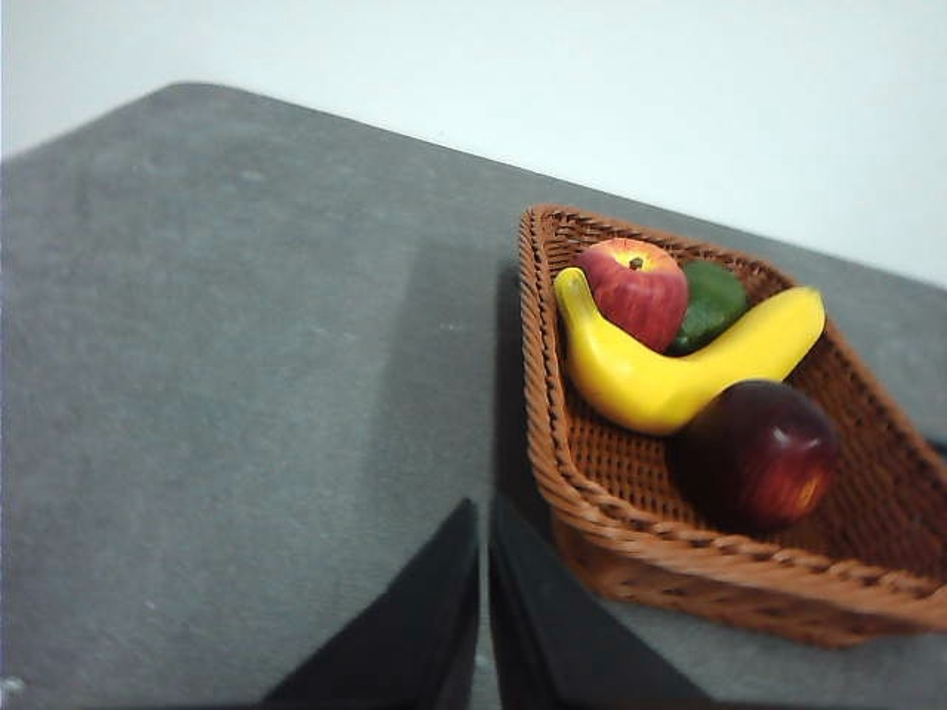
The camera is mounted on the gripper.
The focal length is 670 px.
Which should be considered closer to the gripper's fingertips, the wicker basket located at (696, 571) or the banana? wicker basket
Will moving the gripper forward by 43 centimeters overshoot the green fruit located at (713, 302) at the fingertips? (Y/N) Y
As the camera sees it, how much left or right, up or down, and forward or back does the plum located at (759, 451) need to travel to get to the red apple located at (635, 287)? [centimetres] left: 3.7; up: 7.5; forward: 6.5
